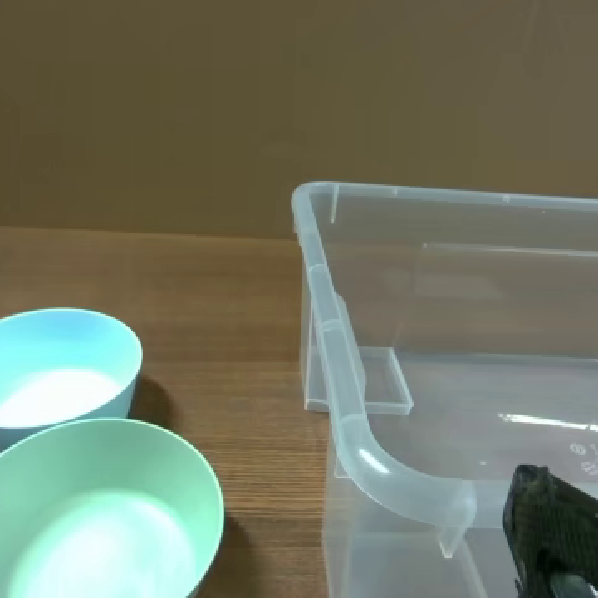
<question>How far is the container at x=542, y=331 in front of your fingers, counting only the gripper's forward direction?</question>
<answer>296 mm</answer>
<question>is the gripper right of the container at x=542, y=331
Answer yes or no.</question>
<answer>No</answer>
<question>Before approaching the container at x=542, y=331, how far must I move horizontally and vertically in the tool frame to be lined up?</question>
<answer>Right: 228 mm and down: 134 mm</answer>
